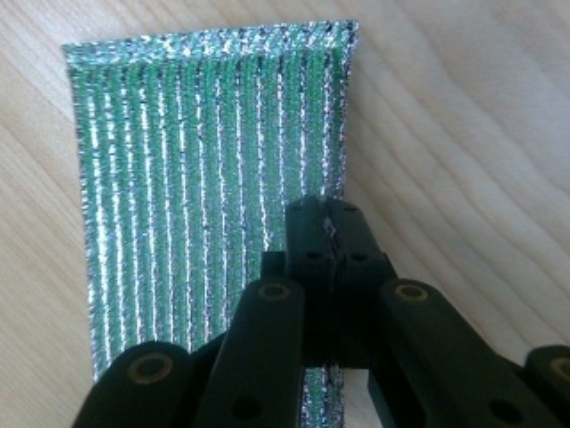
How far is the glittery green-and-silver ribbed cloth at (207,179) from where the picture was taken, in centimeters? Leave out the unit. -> 11.6
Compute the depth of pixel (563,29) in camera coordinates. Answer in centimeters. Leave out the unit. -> 11.2
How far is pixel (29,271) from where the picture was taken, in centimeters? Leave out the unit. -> 14.8
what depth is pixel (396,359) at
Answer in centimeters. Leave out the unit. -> 6.4
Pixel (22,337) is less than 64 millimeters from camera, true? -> no
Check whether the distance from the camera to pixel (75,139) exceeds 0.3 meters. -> no
